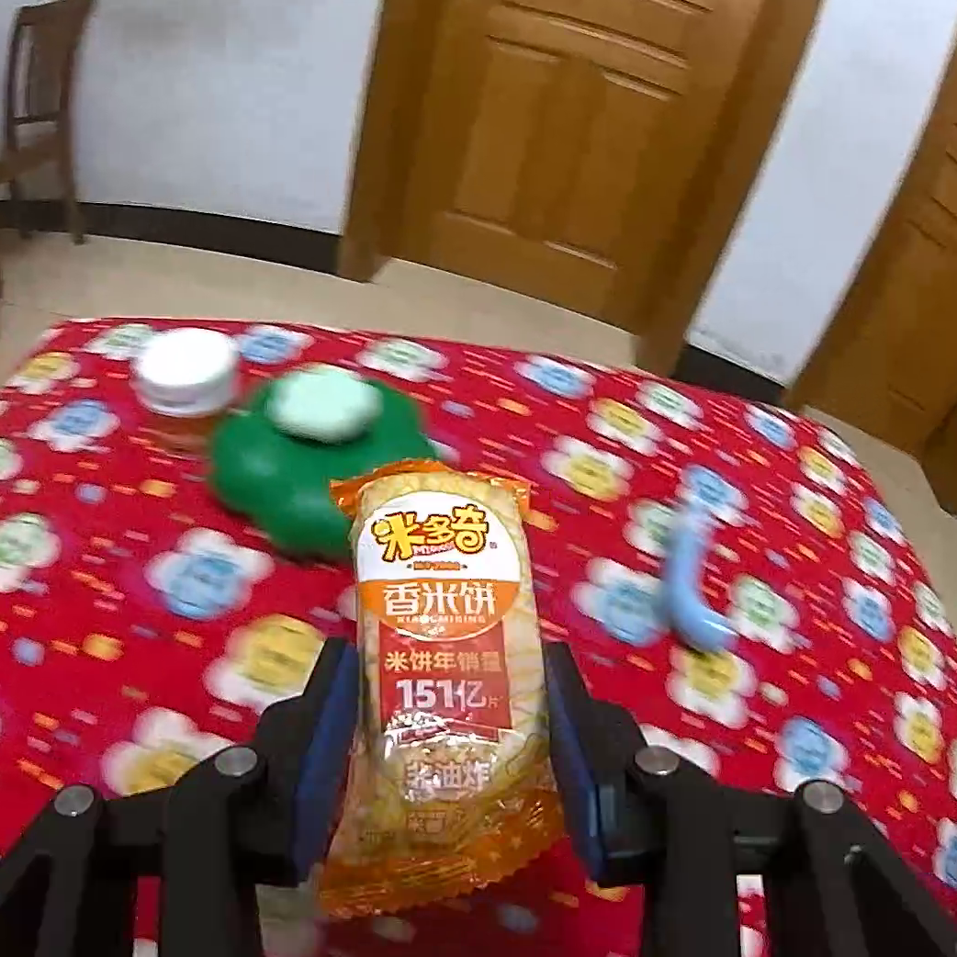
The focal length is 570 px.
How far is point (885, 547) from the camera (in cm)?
28.4
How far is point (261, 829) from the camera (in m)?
0.064
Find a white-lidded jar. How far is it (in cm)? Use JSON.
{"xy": [186, 377], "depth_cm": 19.9}
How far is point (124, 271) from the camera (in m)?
1.370
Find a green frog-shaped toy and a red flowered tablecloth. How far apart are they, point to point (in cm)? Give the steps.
Green frog-shaped toy: pixel (297, 464), depth ≈ 20.0 cm
Red flowered tablecloth: pixel (49, 638), depth ≈ 15.4 cm
Offset in the image plane ≈ 10.3 cm
Depth offset = 20.0 - 15.4 = 4.6 cm
Straight-line distance = √(offset in the image plane² + depth offset²) = √(10.3² + 4.6²) = 11.3 cm
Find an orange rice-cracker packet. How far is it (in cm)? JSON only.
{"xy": [439, 629], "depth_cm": 11.0}
